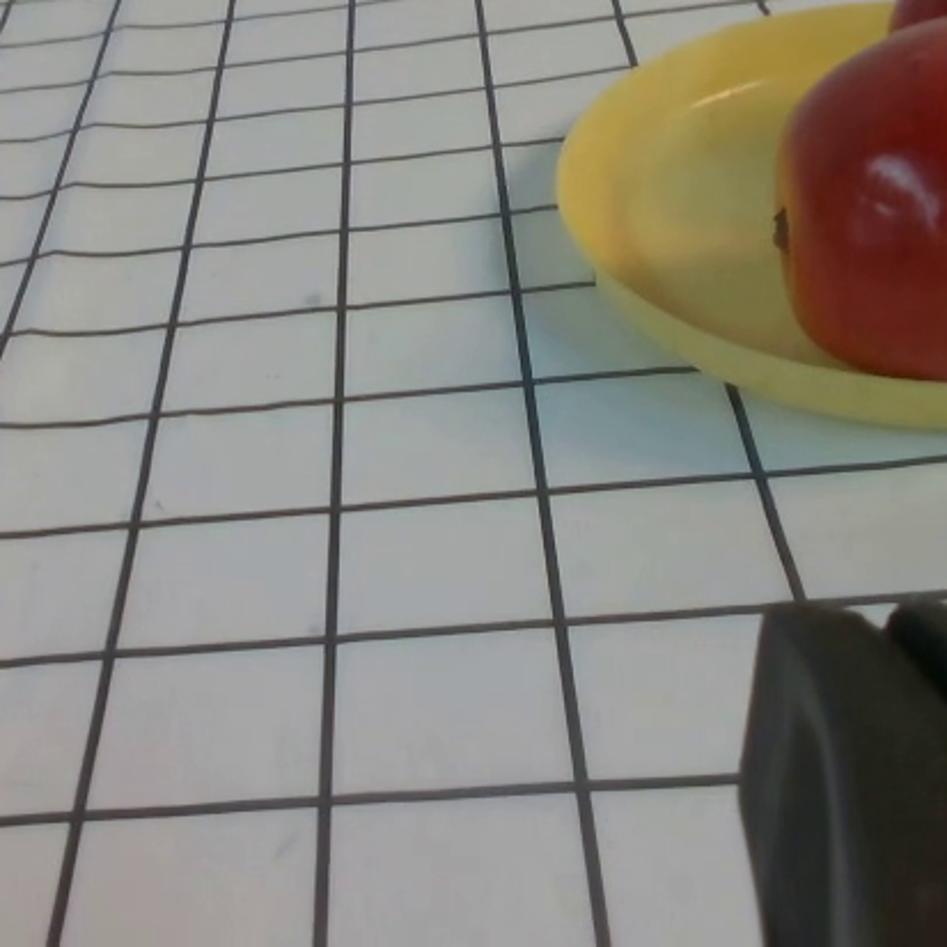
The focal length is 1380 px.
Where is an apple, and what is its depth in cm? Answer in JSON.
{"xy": [927, 154], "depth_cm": 27.0}
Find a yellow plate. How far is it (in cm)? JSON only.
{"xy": [668, 161], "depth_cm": 40.8}
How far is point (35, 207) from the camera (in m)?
0.453
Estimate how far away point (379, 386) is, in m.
0.353
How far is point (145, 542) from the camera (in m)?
0.322
